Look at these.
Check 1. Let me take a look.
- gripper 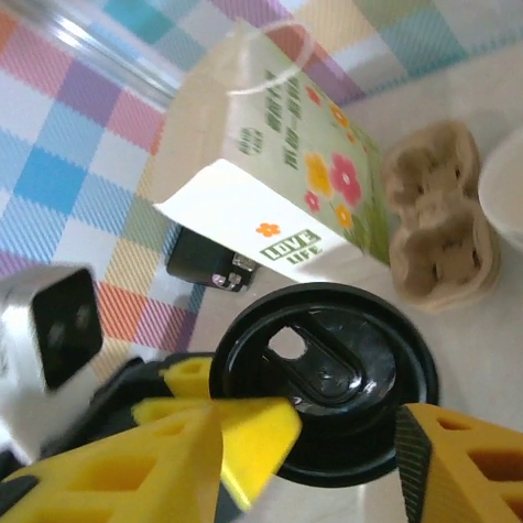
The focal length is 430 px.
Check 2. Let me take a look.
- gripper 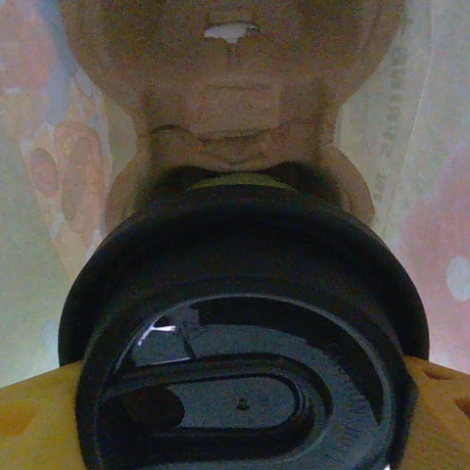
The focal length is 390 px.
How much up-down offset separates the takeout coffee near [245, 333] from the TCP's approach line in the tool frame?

Shift 2.6 centimetres up to line up.

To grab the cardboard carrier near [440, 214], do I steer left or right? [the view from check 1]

For the cardboard carrier near [440, 214], it's right.

